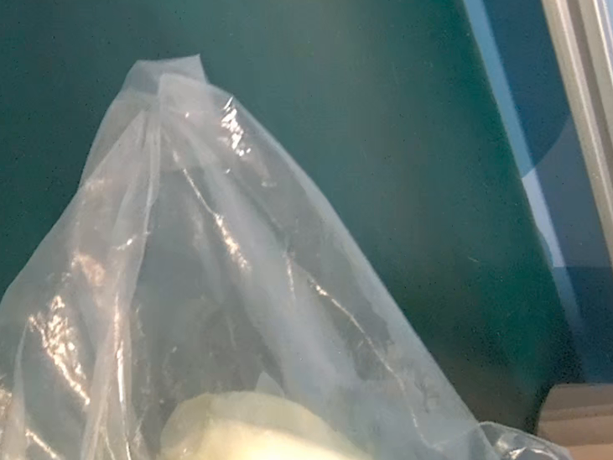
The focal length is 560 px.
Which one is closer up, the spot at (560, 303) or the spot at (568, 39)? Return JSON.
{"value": "spot at (568, 39)"}

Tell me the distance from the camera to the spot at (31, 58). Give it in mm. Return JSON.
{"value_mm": 189}

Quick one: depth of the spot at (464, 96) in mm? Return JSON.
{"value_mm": 522}

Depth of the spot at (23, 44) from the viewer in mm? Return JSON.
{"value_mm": 185}

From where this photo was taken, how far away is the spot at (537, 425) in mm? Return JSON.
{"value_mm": 631}

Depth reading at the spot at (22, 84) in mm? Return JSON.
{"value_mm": 186}

